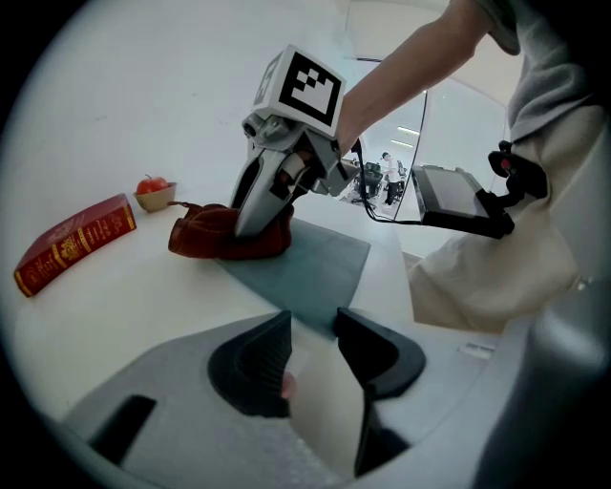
the spot at pixel <310, 153> depth	12.5cm.
the dark teal notebook near <321, 264> depth value	17.5cm.
the dark red cloth near <226, 233> camera distance	14.1cm.
the spot at pixel <189, 181>/the spot at pixel <266, 256> farther from lens	The spot at pixel <189, 181>.
the spot at pixel <375, 277> depth estimate	17.1cm.
the spot at pixel <207, 308> camera depth	10.8cm.
